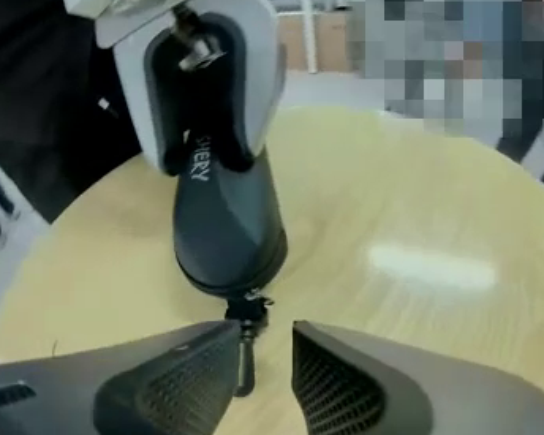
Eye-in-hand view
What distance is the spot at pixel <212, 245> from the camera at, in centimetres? 12.6 cm
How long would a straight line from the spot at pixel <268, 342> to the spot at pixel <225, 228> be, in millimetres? 77 mm
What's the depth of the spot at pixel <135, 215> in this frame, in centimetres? 21.4 cm
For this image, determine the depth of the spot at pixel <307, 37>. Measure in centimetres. 177.1 cm
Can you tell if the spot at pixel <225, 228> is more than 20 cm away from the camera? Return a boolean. False
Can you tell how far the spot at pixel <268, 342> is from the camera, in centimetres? 14.0 cm
